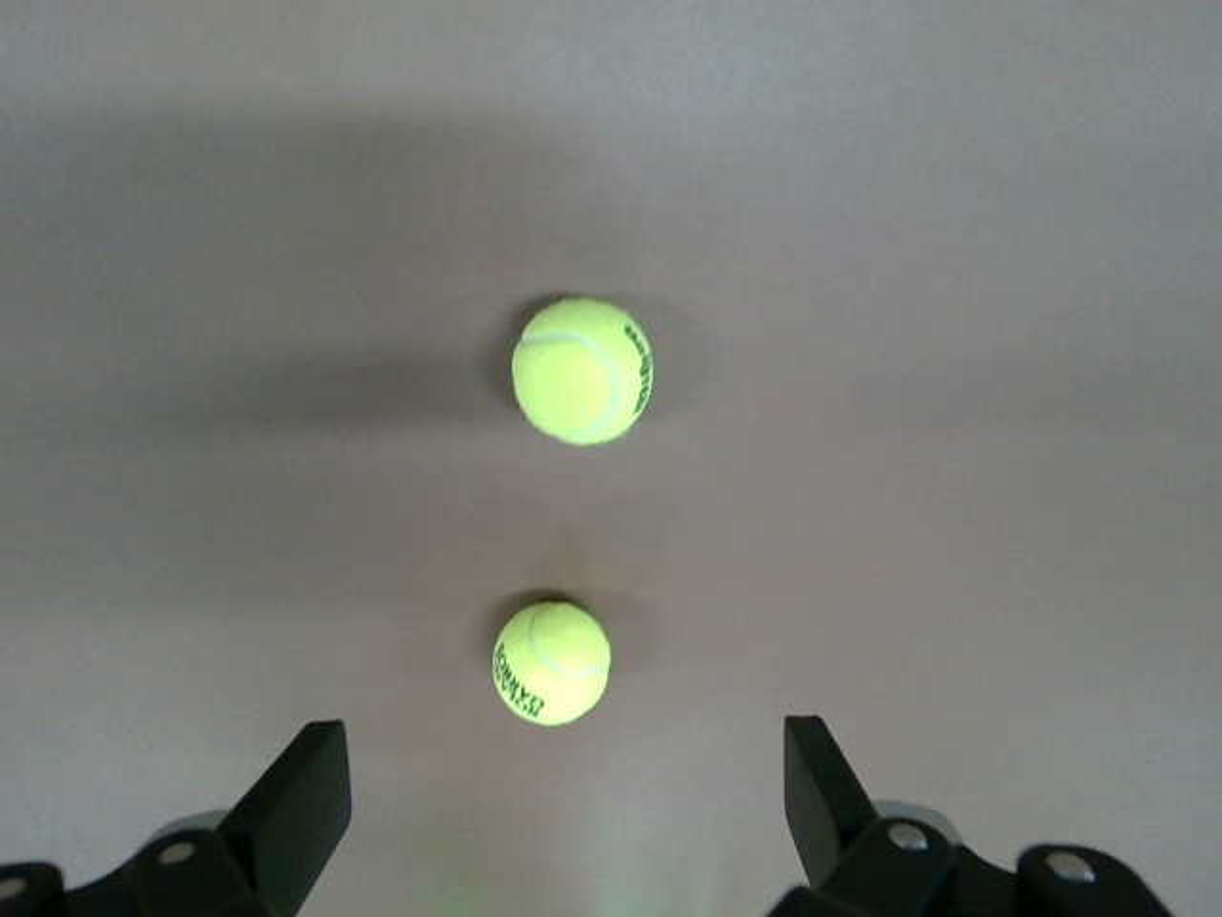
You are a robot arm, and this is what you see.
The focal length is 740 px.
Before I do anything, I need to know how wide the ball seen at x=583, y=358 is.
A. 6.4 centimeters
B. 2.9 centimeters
A
